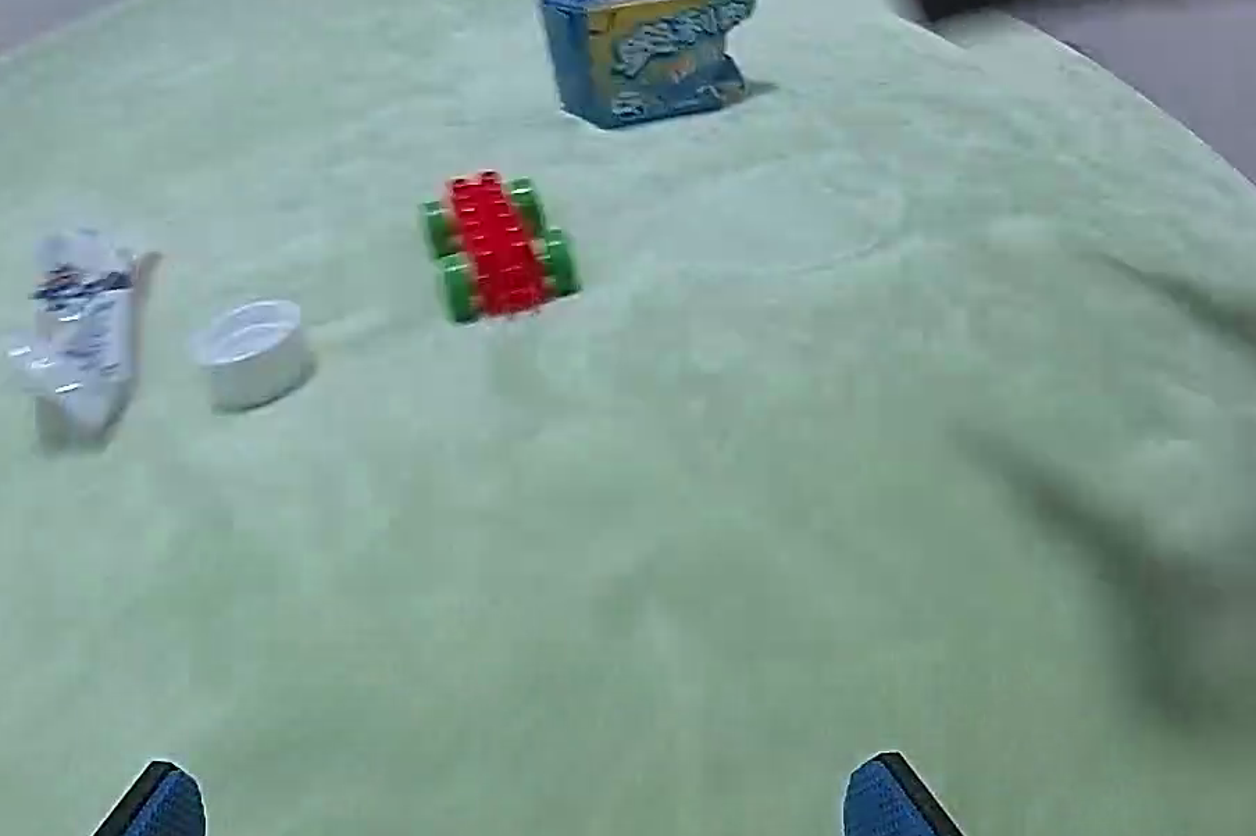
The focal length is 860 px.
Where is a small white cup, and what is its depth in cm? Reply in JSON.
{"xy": [254, 353], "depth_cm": 22.9}
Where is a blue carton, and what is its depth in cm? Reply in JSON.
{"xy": [646, 52], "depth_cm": 31.7}
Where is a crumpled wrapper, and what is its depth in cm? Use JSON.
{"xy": [78, 333], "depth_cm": 25.2}
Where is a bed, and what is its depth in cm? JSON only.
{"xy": [523, 613], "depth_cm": 17.1}
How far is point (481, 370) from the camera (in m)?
0.229
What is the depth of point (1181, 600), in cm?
14.1
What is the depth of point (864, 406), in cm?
19.6
